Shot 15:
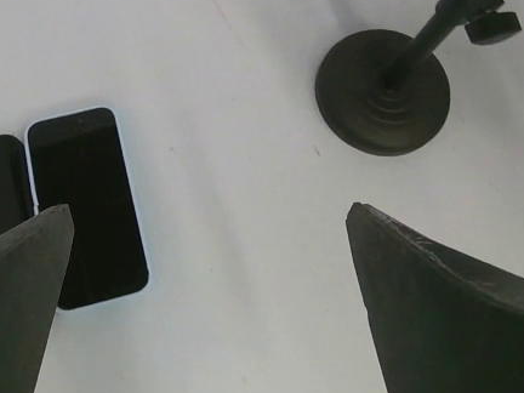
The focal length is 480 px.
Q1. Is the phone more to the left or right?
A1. left

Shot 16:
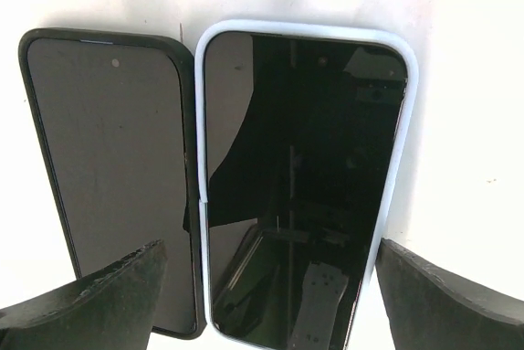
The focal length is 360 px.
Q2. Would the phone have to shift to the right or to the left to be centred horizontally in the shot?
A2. right

